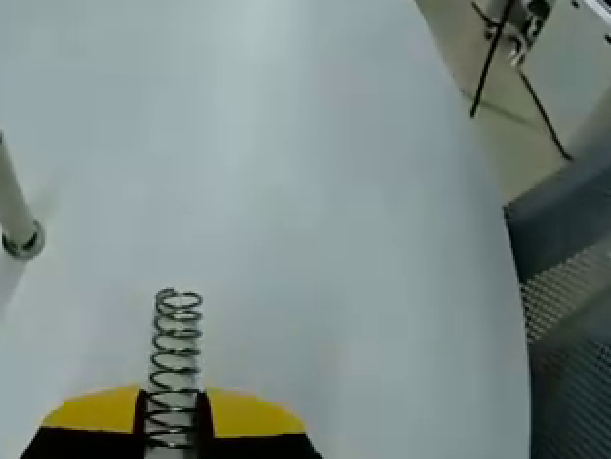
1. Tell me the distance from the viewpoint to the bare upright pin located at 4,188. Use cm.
Depth: 9.6 cm.
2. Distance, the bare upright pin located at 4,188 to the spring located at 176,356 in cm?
That's roughly 7.6 cm.
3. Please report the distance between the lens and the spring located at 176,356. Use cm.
12.4 cm from the camera.
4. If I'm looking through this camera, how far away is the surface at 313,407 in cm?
13.2 cm.
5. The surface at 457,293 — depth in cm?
Around 18.0 cm.
